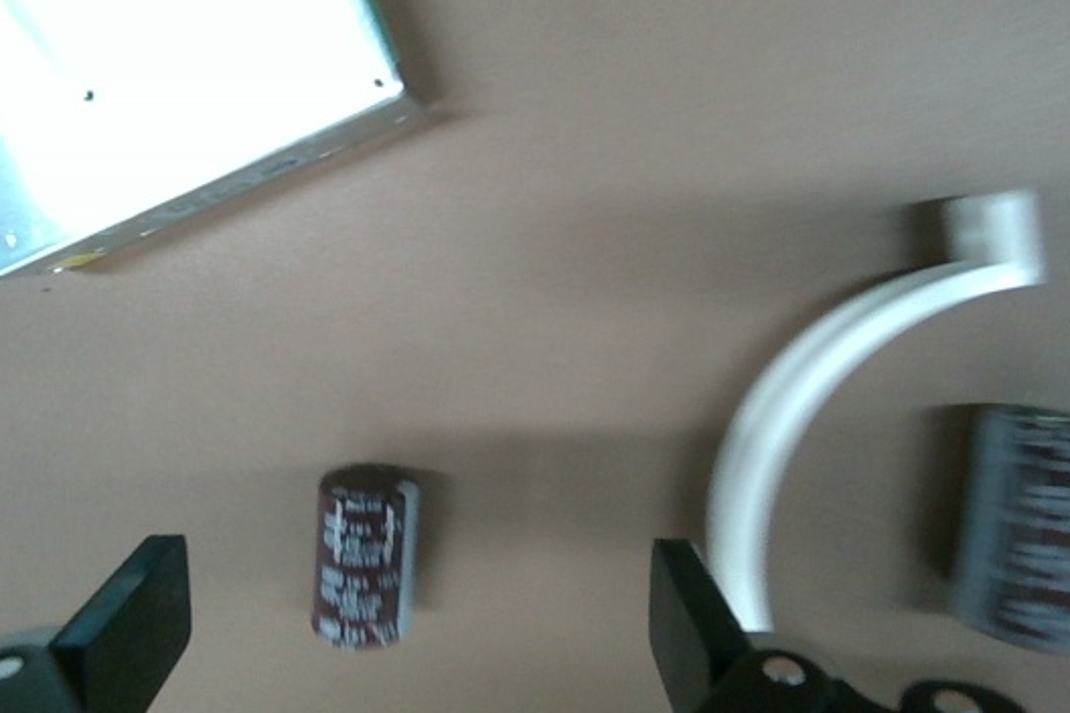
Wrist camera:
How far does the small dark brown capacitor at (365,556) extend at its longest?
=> 5 cm.
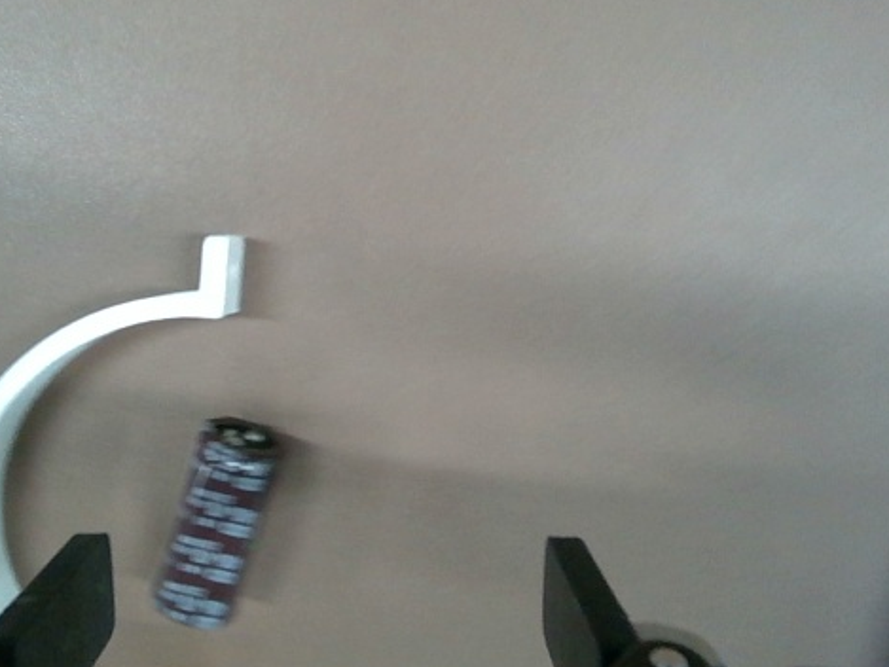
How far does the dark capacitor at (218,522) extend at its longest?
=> 7 cm.
